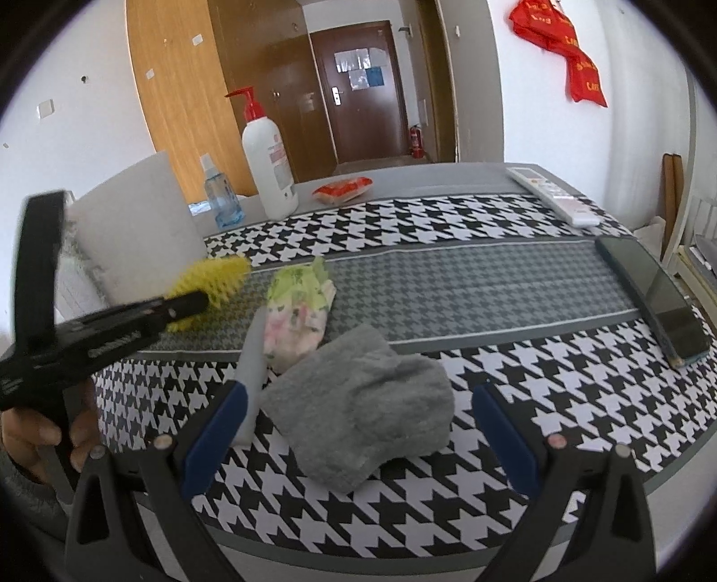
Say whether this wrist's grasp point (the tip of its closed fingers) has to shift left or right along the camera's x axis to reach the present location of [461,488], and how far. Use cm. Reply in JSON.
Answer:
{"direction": "right", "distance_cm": 4.6}

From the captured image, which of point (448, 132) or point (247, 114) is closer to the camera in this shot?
point (247, 114)

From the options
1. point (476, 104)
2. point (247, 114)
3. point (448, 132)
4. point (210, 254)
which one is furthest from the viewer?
point (448, 132)

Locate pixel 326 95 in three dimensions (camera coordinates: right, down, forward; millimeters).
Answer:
(-417, -2726, 2800)

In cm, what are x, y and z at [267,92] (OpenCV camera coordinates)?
(-61.1, -142.1, 135.8)

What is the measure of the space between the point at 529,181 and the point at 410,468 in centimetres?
37.7

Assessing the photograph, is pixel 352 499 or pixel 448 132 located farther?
pixel 448 132

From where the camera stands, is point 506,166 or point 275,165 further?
point 506,166

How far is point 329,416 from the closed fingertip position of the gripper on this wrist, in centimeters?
2.3

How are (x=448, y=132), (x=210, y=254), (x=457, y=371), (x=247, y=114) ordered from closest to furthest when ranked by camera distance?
(x=457, y=371) → (x=247, y=114) → (x=210, y=254) → (x=448, y=132)

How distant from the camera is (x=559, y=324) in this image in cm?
15.3

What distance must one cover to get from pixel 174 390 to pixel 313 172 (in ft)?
8.344

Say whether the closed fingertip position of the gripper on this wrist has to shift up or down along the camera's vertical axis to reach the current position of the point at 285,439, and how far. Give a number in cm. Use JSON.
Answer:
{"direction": "down", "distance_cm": 3.8}

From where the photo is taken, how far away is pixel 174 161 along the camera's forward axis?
3.830 feet

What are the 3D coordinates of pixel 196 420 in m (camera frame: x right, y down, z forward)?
(-0.055, 0.039, 0.075)

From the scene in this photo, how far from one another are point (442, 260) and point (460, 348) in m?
0.095

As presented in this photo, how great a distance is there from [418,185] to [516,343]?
29.2cm

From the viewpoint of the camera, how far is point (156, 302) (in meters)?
0.166

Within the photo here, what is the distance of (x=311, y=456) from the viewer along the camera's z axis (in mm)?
109

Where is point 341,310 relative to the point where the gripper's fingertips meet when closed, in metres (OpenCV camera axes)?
(-0.014, -0.032, 0.074)

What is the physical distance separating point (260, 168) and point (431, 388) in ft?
1.079

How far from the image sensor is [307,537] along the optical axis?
92 millimetres

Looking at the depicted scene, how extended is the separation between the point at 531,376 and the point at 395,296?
0.368ft

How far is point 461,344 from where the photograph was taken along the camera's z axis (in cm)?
16.0

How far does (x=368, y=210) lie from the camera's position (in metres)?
0.325

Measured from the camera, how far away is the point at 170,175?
24.1 centimetres

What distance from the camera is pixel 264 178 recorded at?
31.7cm
